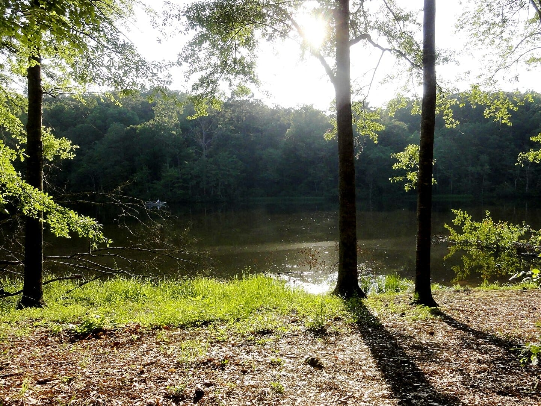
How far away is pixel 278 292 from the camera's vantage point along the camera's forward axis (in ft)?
22.5

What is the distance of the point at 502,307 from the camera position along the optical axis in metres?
5.70

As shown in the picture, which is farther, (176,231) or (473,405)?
(176,231)

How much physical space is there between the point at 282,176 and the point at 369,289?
47.6 metres

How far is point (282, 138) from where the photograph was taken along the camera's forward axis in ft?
191

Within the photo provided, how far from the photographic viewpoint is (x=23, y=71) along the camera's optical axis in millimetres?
4691

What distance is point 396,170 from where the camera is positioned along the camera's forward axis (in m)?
49.2

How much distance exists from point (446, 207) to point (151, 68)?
35356 mm

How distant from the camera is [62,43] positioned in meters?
4.24

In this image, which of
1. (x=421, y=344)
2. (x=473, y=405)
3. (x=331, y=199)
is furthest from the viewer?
(x=331, y=199)

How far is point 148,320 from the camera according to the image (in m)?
4.64

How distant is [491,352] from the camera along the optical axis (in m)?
3.55

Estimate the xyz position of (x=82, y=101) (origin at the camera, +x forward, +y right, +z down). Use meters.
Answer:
(6.74, -4.04, -2.18)

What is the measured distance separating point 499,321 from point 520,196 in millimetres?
52713

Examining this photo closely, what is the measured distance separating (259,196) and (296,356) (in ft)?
168

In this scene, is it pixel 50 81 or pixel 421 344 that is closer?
pixel 421 344

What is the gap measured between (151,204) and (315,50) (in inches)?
1490

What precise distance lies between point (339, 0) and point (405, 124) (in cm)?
4610

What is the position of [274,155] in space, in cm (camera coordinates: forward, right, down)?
(5441, 68, -831)

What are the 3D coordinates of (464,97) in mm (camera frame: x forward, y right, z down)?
(7629, 4711, -2554)

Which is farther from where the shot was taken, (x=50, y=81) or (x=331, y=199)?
(x=331, y=199)

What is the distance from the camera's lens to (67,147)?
21.9 ft

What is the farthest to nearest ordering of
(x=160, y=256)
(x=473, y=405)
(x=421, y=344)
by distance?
(x=160, y=256) → (x=421, y=344) → (x=473, y=405)
